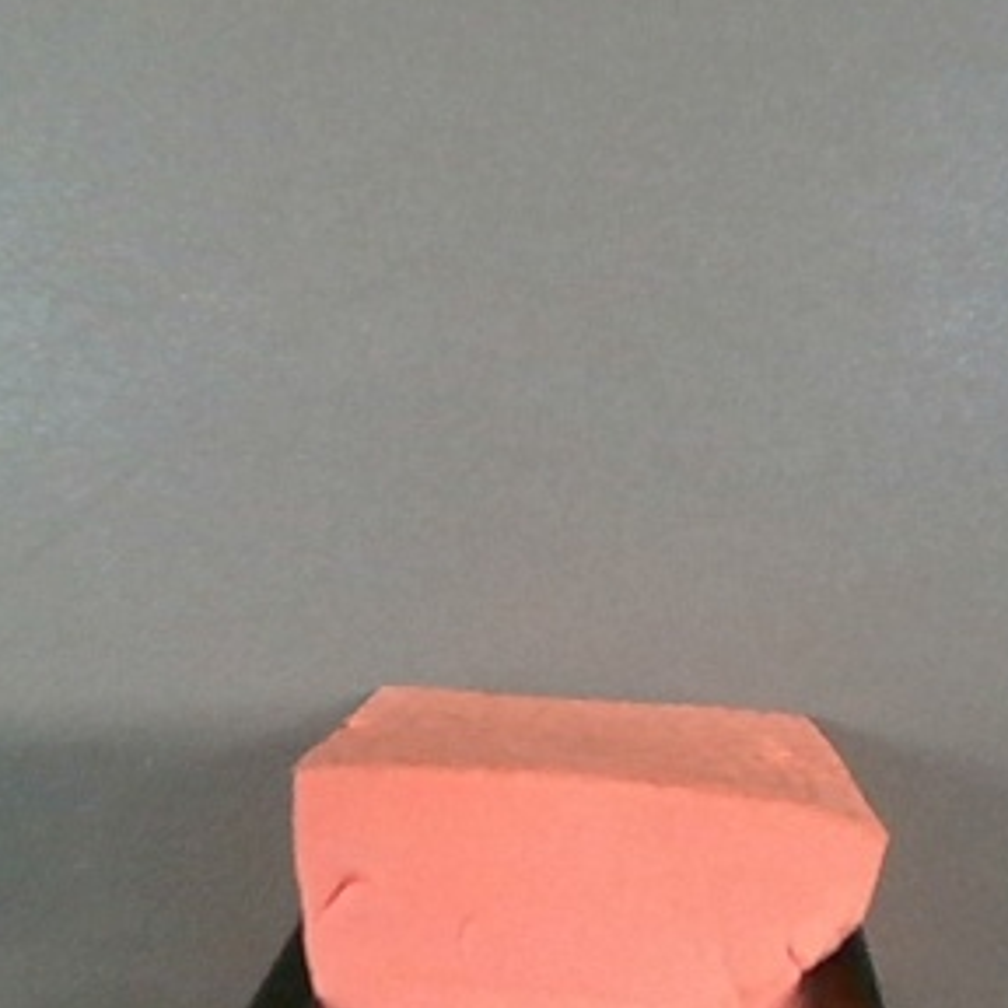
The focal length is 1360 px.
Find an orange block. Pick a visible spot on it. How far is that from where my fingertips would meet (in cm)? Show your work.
Where the fingertips would meet: at (580, 960), depth ≈ 16.4 cm
Orange block: at (572, 901), depth ≈ 13.0 cm
Ahead = object depth − fingertip depth = 13.0 − 16.4 = -3.4 cm
Right of the fingertips ≈ 0.1 cm
Down from the fingertips ≈ -1.8 cm
Total distance = √(ahead² + right² + down²) = √((-3.4)² + 0.1² + (-1.8)²) = 3.8 cm
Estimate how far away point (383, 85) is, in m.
0.201
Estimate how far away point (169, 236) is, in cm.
20.2
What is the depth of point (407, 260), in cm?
20.0
